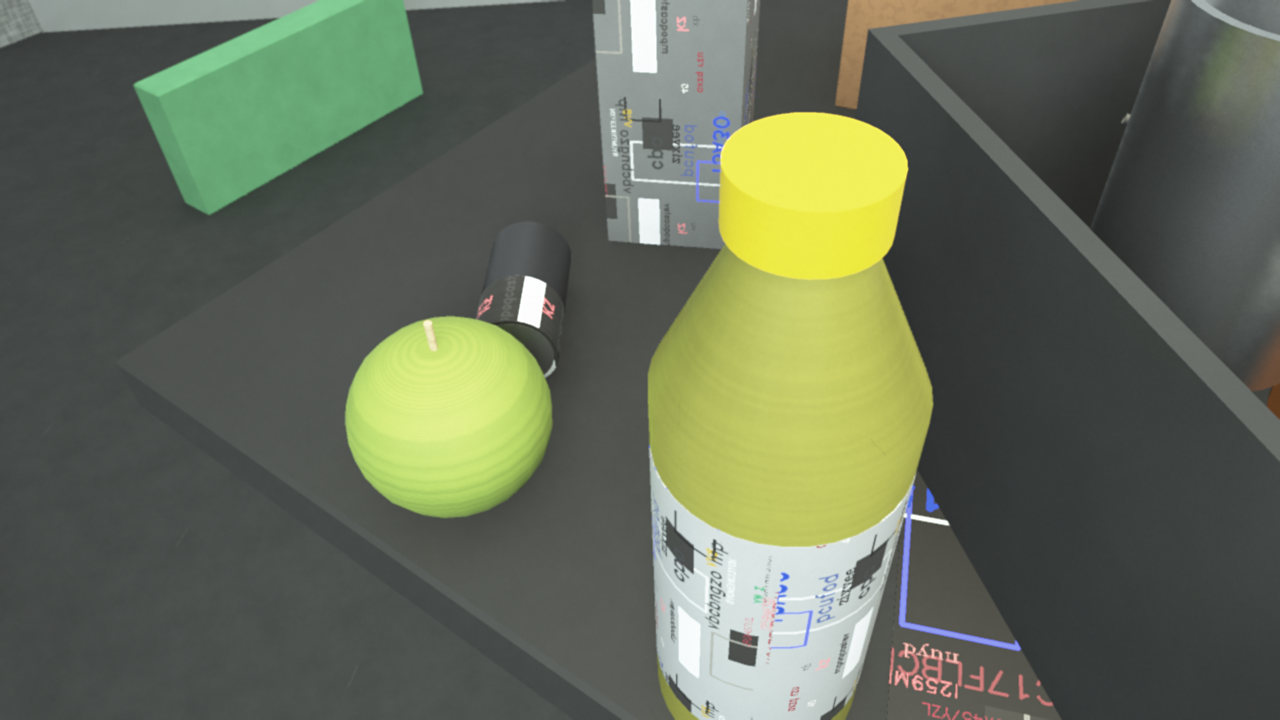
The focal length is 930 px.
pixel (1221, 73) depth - 211 mm
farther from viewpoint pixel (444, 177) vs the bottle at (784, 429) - pixel (444, 177)
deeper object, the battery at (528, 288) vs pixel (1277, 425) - the battery at (528, 288)
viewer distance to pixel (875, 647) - 271 mm
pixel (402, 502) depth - 286 mm
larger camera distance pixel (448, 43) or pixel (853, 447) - pixel (448, 43)
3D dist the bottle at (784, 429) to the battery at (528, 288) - 198 mm
